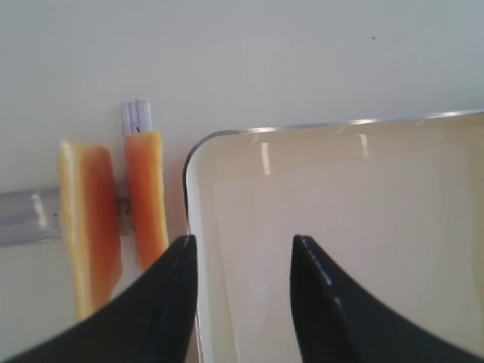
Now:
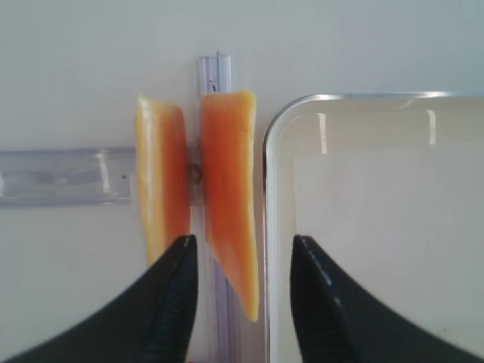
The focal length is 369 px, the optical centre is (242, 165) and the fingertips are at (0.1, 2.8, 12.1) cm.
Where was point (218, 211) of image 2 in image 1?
[140, 236]
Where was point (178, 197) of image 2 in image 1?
[105, 228]
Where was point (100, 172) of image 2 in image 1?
[35, 211]
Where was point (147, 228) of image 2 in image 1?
[74, 260]
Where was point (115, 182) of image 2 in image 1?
[51, 220]
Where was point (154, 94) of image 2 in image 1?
[81, 137]
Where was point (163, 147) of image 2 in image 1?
[86, 183]
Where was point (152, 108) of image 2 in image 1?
[74, 149]
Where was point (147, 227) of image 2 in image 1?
[73, 259]
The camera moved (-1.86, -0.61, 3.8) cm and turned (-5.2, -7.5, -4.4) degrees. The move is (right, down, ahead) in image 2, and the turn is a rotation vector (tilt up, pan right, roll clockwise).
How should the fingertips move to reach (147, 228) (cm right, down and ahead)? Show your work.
In image 1: (74, 260)
Lens distortion: small
Corrected for the turn = (74, 260) rotated by (5.2, 7.5, 4.4) degrees = (127, 211)
Shift in x = 127 - 147 = -20 px
Pixels from centre = 127 - 242 = -115 px
Depth = (focal length × move right - pixels from centre × move ahead) / shift = (369 × (-1.86) - (-115) × 3.8) / (-20) = (-686.34 - (-437)) / (-20) = -249.34 / (-20) = 12.5 cm
Right of the camera = (x - centre x) × depth / focal length = (147 - 242) × 12.5 / 369 = -3.2 cm
Down from the camera = (y - centre y) × depth / focal length = (228 - 165) × 12.5 / 369 = 2.1 cm
Offset = (right, down, depth) - fingertips = (-3.2, 2.1, 12.5) - (0.1, 2.8, 12.1) = (-3.3, -0.7, 0.4) cm
Would closing now pinch that exact spot? maybe
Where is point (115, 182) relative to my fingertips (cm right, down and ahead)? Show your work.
In image 1: (51, 220)
Lens distortion: small, but the point shifts too little to triangulate reliably
Depth by eye ≈ 22.6 cm
Right of the camera = (x - centre x) × depth / focal length = (115 - 242) × 22.6 / 369 = -7.8 cm
Down from the camera = (y - centre y) × depth / focal length = (182 - 165) × 22.6 / 369 = 1.0 cm
Offset = (right, down, depth) - fingertips = (-7.8, 1.0, 22.6) - (0.1, 2.8, 12.1) = (-7.9, -1.8, 10.5) cm
Would closing now pinch that exact spot? no
